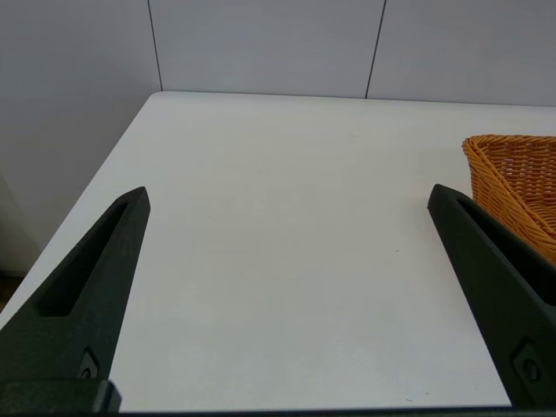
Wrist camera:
Of the surface at <68, 391> and the surface at <412, 49>, the camera is closer to the surface at <68, 391>.
Of the surface at <332, 76> and the surface at <87, 158>, the shallower in depth is the surface at <332, 76>.
Measured from the camera, the surface at <478, 106> is 72.6 cm away.
The estimated distance from the surface at <274, 101> to the surface at <35, 34> is 43.6 cm.
Looking through the camera, the surface at <274, 101> is about 68.5 cm away.
Measured point to point, the surface at <68, 391> and the surface at <87, 158> are 85.3 cm apart.
